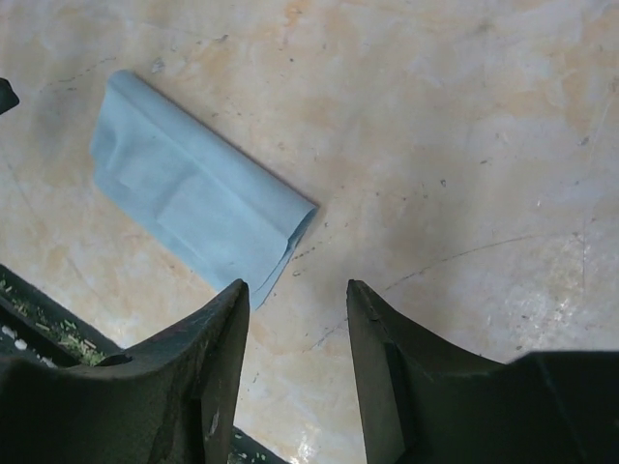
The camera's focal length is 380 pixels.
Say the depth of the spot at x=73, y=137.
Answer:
23.4 cm or so.
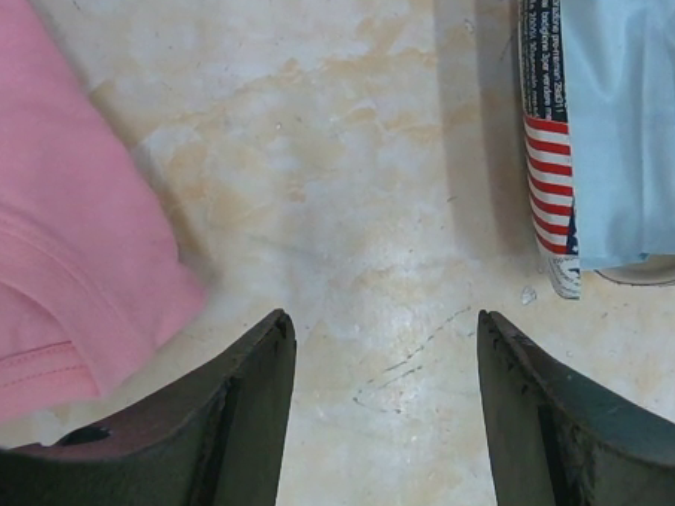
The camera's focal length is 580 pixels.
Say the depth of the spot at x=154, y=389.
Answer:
22.8 cm or so.
